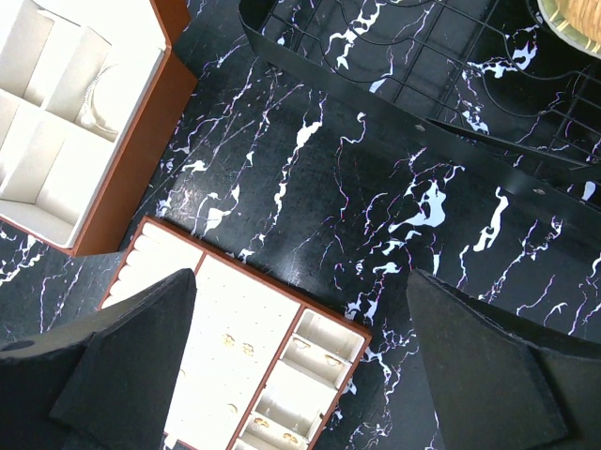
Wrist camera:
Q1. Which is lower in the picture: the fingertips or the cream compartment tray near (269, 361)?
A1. the cream compartment tray near (269, 361)

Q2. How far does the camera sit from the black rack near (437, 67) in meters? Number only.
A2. 0.314

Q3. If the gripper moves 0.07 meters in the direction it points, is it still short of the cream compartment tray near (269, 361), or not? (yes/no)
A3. no

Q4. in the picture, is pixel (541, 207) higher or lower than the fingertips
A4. higher

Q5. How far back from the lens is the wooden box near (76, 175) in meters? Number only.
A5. 0.328

